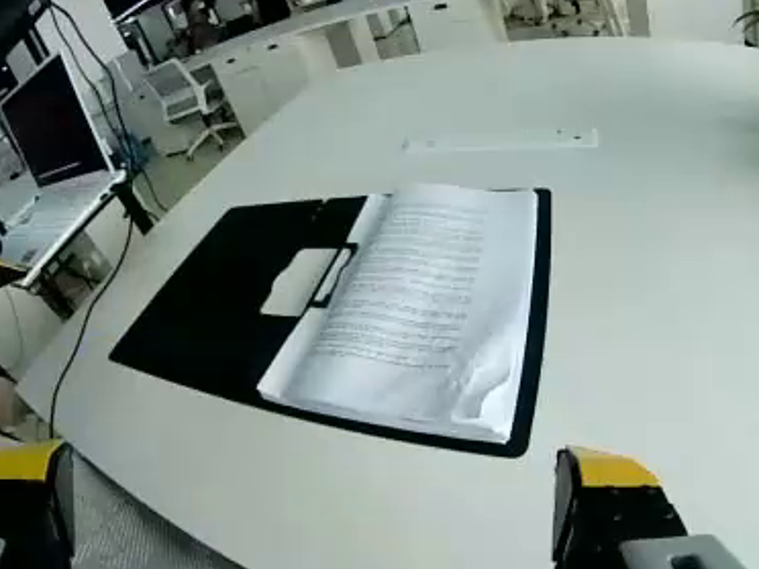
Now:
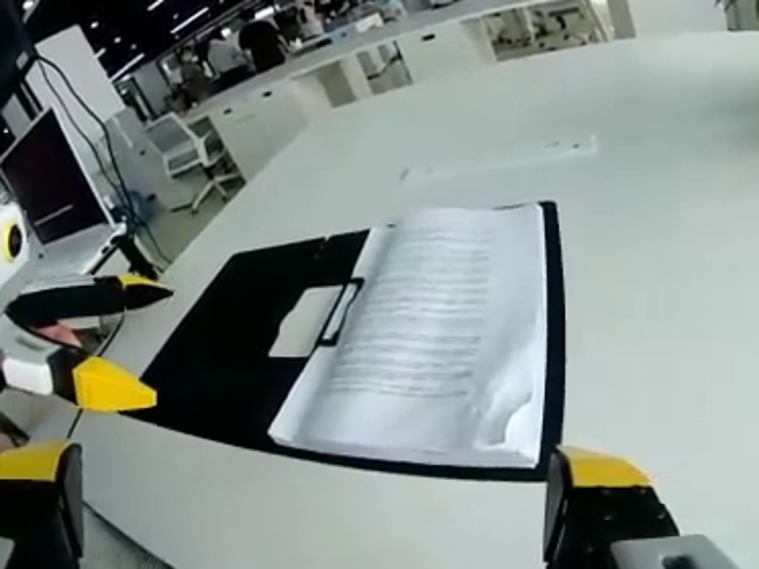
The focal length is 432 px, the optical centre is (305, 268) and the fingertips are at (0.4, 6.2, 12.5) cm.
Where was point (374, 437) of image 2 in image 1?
[358, 400]
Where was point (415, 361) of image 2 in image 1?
[402, 332]
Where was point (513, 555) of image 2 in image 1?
[481, 524]
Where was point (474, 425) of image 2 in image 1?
[453, 398]
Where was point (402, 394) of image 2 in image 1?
[388, 362]
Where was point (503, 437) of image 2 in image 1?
[478, 411]
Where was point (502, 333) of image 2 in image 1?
[487, 312]
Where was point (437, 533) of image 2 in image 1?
[412, 496]
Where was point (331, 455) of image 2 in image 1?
[316, 414]
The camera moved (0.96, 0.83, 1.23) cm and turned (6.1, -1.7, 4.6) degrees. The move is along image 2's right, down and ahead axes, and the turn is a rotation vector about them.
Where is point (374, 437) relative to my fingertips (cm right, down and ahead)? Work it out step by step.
In image 1: (358, 400)
Lens distortion: too large to triangulate
Depth ≈ 29.5 cm
Right of the camera ≈ 5.0 cm
Down from the camera ≈ 12.3 cm
Offset = (right, down, depth) - fingertips = (5.0, 12.3, 29.5) - (0.4, 6.2, 12.5) = (4.6, 6.1, 17.0) cm
Between the fingers? no
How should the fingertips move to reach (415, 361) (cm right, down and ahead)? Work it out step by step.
In image 1: (402, 332)
Lens distortion: too large to triangulate
Depth ≈ 33.5 cm
Right of the camera ≈ 8.9 cm
Down from the camera ≈ 7.6 cm
Offset = (right, down, depth) - fingertips = (8.9, 7.6, 33.5) - (0.4, 6.2, 12.5) = (8.5, 1.4, 21.0) cm
Between the fingers? no
